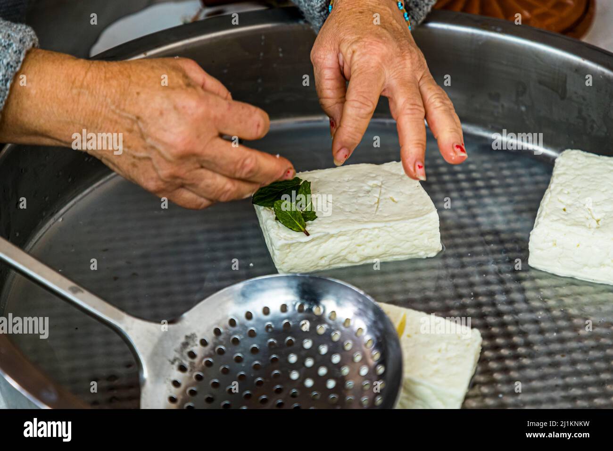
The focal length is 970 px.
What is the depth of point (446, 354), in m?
0.58
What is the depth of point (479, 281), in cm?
64.6
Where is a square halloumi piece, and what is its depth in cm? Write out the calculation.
Location: (357, 220)
Edges: (265, 238), (434, 207)
Apparent span = √((434 − 265)² + (238 − 207)²) = 172 px
Real span ≈ 11.6 cm
Distance = focal length × real span / apparent span = 970 × 11.6 / 172 = 65.4 cm
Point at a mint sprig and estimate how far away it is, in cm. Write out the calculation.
Location: (287, 206)
Edges: (262, 187), (315, 219)
Apparent span = √((315 − 262)² + (219 − 187)²) = 62 px
Real span ≈ 4.1 cm
Distance = focal length × real span / apparent span = 970 × 4.1 / 62 = 64.1 cm
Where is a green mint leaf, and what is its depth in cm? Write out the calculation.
Location: (275, 192)
Edges: (251, 202), (301, 179)
Apparent span = √((301 − 251)² + (202 − 179)²) = 55 px
Real span ≈ 3.7 cm
Distance = focal length × real span / apparent span = 970 × 3.7 / 55 = 65.3 cm
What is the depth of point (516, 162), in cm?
73.1
